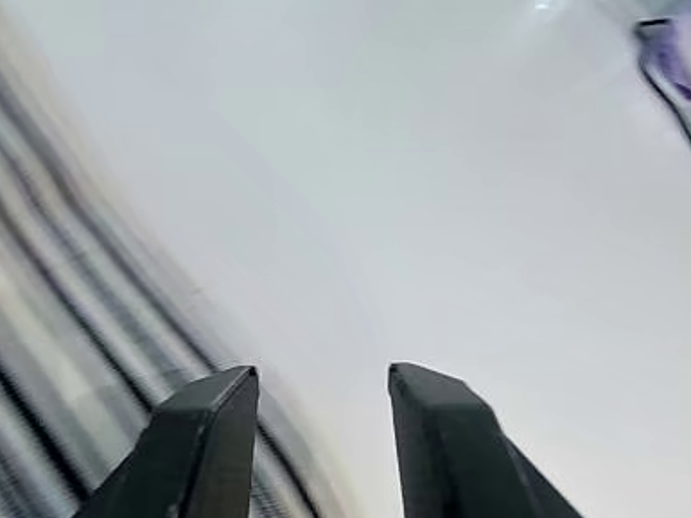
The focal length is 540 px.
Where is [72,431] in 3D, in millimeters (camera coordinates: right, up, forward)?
(-58, -36, 111)

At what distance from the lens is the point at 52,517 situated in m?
0.099

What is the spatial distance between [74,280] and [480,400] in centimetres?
10.2

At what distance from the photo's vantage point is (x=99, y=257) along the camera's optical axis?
0.136 meters

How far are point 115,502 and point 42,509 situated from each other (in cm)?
5.5

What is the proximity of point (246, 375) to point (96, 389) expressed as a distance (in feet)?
0.146

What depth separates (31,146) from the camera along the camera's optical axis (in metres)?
0.147

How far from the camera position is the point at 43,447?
10.6 cm

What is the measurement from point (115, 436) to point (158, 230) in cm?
5.8

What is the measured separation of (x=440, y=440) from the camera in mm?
67

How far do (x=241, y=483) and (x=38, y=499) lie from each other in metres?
0.047

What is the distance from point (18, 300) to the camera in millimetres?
122

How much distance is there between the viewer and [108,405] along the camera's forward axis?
0.384 feet

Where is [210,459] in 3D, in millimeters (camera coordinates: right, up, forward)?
(-18, -26, 68)

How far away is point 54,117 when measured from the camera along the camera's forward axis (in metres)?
0.156

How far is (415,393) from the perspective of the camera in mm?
79

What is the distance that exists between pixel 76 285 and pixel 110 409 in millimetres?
32

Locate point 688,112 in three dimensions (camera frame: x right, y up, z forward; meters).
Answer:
(0.252, 0.106, 0.429)
